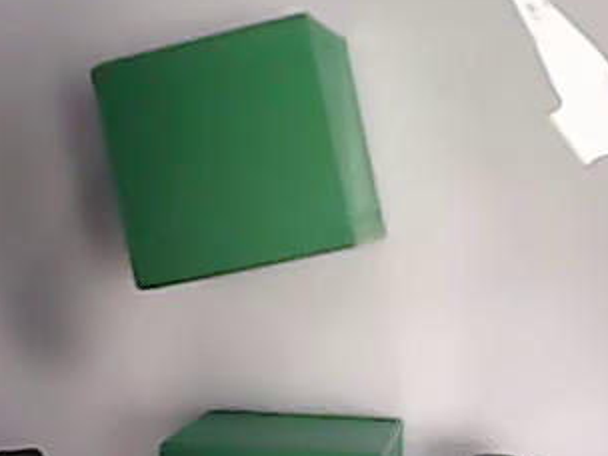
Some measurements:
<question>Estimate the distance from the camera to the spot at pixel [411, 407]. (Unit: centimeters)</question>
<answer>11.4 cm</answer>
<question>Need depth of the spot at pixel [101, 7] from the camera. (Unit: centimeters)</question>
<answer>11.8 cm</answer>
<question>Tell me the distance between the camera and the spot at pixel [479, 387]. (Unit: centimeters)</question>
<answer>11.4 cm</answer>
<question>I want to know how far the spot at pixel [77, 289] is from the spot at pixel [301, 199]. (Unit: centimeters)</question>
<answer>3.4 cm</answer>
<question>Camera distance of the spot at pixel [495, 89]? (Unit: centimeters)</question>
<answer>11.3 cm</answer>
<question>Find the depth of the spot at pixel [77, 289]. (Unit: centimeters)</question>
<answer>11.9 cm</answer>
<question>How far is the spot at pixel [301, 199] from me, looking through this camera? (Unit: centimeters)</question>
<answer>9.7 cm</answer>
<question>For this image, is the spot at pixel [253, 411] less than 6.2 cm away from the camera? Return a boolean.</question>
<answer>false</answer>
